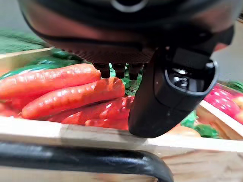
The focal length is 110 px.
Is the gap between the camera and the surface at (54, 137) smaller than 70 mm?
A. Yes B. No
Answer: B. No
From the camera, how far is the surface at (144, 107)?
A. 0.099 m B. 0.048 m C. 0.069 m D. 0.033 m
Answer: C. 0.069 m
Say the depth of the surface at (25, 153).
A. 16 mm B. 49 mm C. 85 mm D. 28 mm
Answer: C. 85 mm
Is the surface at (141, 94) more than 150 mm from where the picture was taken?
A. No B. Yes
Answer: A. No
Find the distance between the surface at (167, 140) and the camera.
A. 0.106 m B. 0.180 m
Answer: A. 0.106 m
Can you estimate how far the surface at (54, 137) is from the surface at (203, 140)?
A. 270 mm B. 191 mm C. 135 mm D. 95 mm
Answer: C. 135 mm
